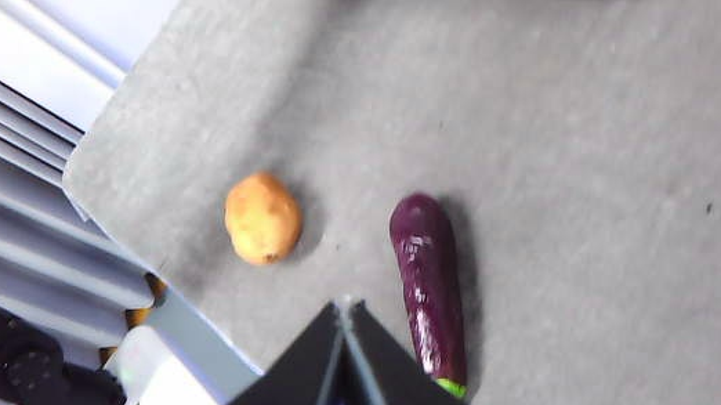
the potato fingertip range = 0.396 m.
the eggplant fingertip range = 0.297 m.
